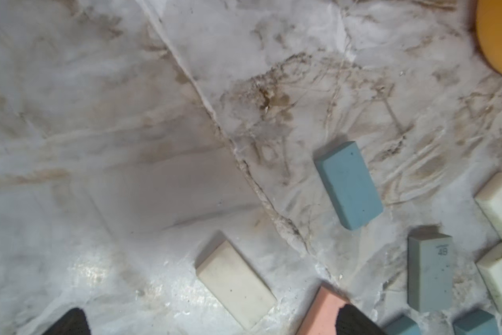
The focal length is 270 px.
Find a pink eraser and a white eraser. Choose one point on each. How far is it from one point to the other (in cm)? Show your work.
Pink eraser: at (314, 333), depth ≈ 15.9 cm
White eraser: at (235, 278), depth ≈ 16.1 cm
Difference across the image ≈ 5.5 cm
Depth difference = 16.1 - 15.9 = 0.2 cm
Straight-line distance = √(difference across the image² + depth difference²) = √(5.5² + 0.2²) = 5.5 cm
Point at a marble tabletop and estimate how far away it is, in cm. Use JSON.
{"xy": [21, 106], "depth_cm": 13.9}
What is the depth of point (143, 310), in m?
0.154
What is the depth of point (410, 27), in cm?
16.7
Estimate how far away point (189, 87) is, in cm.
15.0
